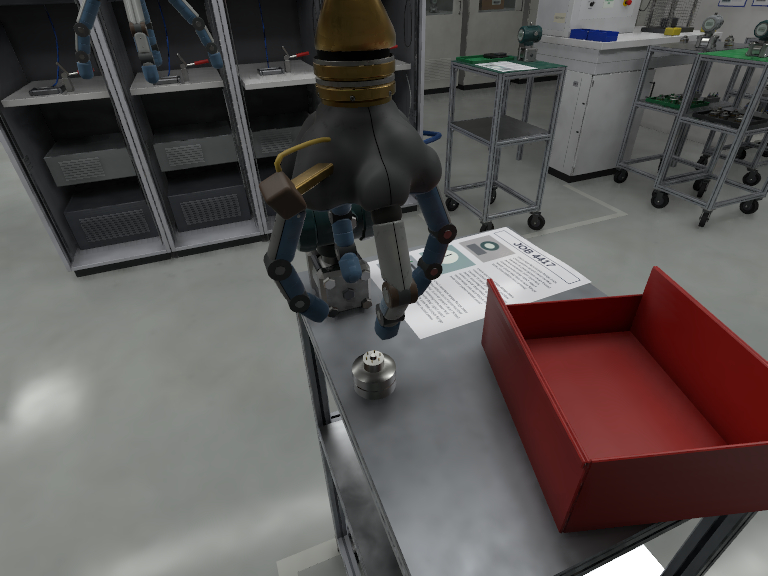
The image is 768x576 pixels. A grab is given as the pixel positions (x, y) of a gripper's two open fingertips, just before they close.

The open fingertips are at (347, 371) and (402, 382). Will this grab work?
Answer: Yes

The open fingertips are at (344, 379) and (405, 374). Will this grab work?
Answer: Yes

